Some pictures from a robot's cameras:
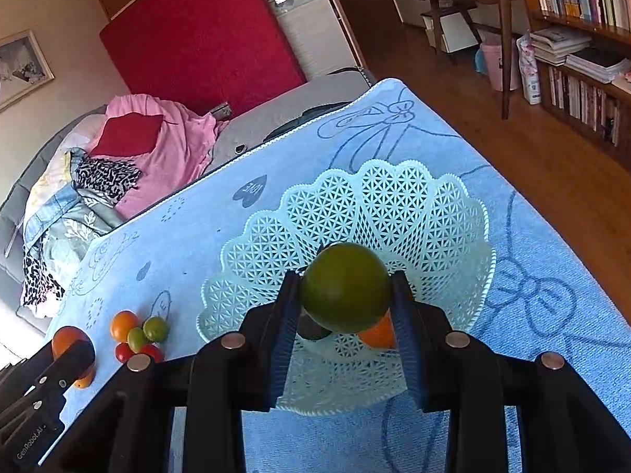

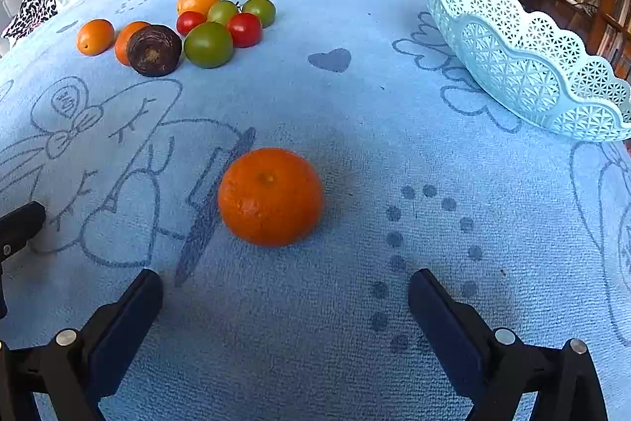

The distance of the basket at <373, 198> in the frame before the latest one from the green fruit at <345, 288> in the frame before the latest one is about 19 cm.
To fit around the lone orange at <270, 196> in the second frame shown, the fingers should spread 4 cm.
